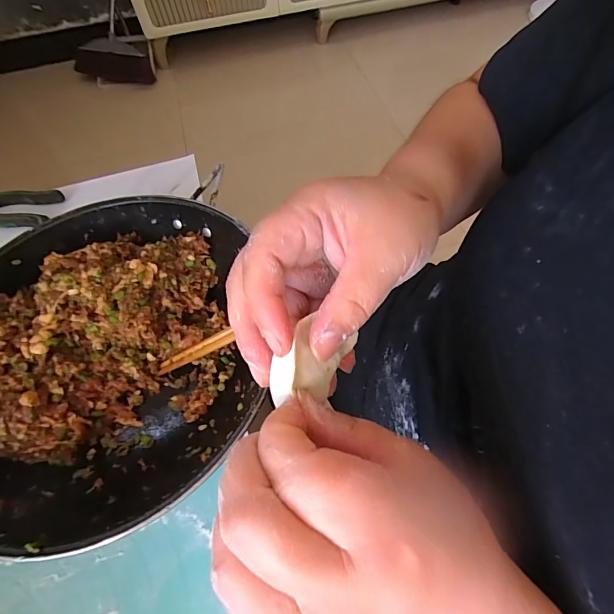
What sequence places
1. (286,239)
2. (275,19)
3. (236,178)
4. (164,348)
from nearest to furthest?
(286,239) → (164,348) → (275,19) → (236,178)

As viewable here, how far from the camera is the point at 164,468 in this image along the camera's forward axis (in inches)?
13.43

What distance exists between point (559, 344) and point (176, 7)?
2018 mm

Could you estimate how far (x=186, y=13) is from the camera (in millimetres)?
1612

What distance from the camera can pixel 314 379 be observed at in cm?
15.9

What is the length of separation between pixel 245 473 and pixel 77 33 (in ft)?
7.482

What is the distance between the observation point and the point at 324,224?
161 millimetres

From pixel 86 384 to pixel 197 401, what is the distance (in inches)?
4.06

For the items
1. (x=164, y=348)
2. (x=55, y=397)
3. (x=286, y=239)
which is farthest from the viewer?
(x=164, y=348)

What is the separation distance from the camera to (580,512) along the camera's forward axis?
0.495 ft

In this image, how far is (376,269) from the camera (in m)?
0.159

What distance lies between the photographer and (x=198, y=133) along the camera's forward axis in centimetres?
189.5

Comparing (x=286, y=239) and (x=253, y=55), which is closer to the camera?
(x=286, y=239)

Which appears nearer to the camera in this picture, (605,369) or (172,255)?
(605,369)

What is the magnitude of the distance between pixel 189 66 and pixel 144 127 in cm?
34.6

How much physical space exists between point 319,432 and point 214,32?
2.050 metres

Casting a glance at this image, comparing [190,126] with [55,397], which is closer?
[55,397]

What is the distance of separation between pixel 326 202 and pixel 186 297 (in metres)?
0.280

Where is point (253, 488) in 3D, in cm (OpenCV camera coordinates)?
(-1.6, 5.5, 12.0)

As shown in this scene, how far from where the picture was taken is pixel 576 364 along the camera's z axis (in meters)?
0.161

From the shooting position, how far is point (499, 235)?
8.16 inches

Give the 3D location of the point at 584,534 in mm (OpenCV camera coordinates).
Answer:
(109, 89, 149)

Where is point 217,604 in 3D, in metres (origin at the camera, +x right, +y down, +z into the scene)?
(-0.069, 0.231, 0.312)
